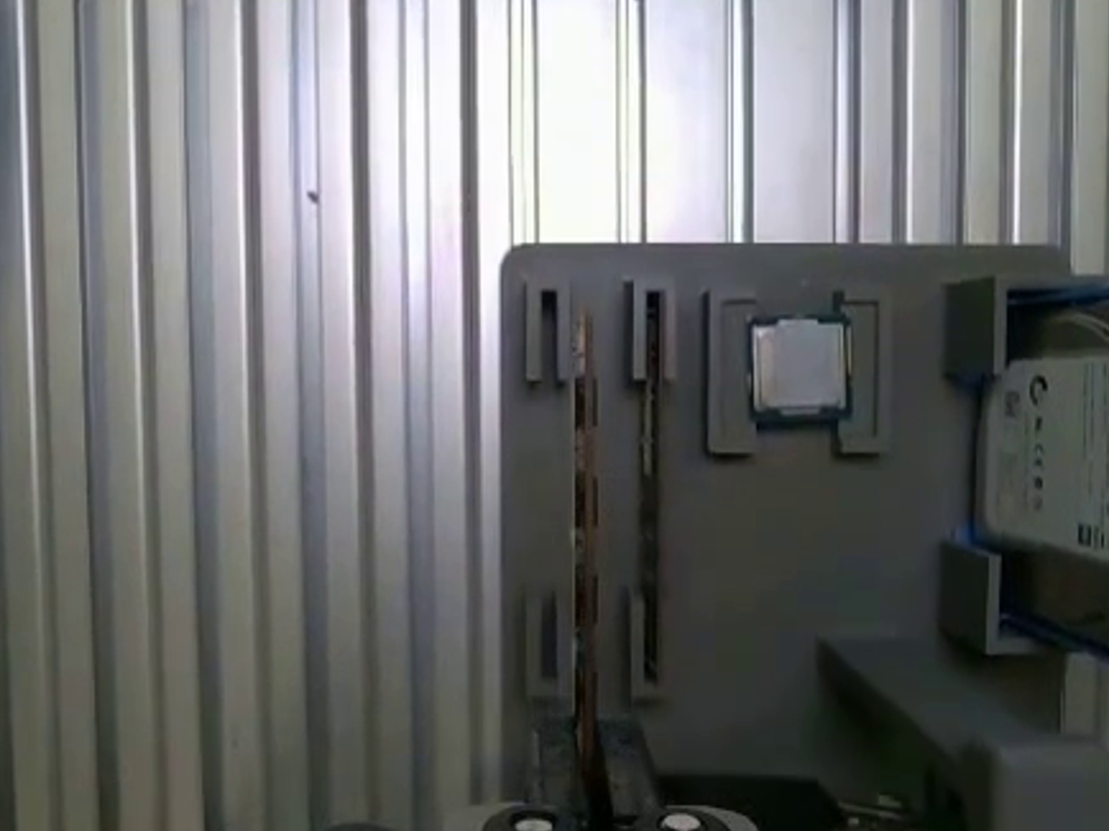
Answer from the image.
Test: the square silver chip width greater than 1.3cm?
Yes.
